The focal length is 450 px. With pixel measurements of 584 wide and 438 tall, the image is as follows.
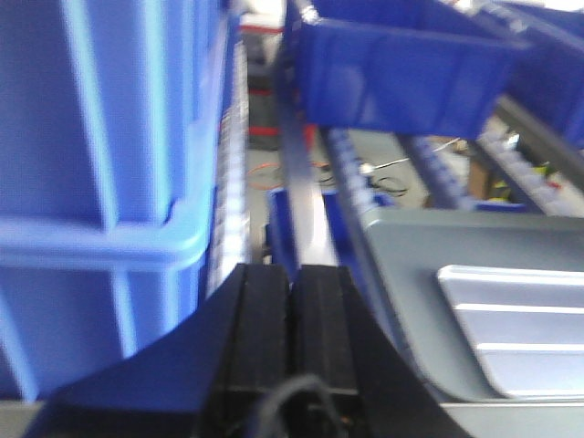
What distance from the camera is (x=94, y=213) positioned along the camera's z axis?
227 millimetres

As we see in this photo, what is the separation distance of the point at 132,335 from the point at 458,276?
32.7cm

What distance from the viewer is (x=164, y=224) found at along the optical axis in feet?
0.79

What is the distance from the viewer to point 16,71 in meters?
0.19

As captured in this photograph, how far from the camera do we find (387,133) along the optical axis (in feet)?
2.52

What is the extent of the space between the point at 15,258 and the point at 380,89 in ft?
1.91

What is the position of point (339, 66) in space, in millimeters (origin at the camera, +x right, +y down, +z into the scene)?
(87, -197, 671)

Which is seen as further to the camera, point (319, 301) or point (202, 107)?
point (202, 107)

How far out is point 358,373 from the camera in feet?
0.25

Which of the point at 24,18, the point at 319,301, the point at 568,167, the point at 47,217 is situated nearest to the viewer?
the point at 319,301

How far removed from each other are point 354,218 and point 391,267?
0.381ft

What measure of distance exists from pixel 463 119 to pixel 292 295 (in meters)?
0.69

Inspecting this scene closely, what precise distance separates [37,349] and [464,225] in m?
0.46

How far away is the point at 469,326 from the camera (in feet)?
1.34

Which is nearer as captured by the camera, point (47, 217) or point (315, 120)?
point (47, 217)

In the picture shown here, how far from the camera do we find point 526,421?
0.34 m

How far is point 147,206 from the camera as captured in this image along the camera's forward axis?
23.2 cm

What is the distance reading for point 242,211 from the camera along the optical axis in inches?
22.14

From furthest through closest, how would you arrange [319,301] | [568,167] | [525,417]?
[568,167] > [525,417] > [319,301]

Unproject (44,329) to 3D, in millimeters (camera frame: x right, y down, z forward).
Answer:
(-139, 77, 271)

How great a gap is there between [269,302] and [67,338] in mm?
226

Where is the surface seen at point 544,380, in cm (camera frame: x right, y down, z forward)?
(21.2, 14.6, 36.9)

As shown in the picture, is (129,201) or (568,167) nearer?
(129,201)
